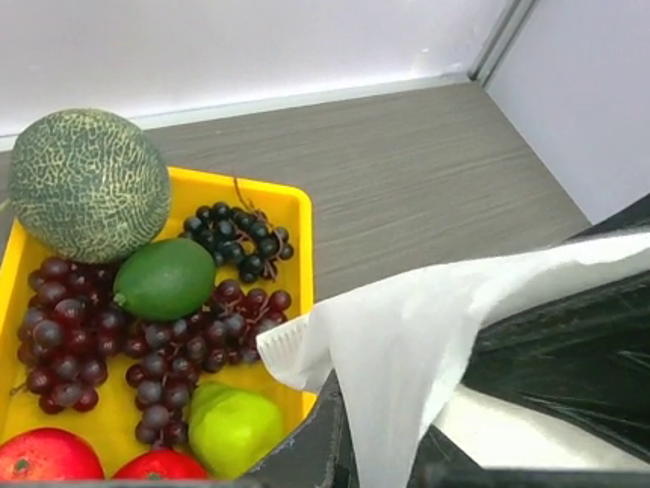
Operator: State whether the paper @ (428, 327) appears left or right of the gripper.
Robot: I'm going with right.
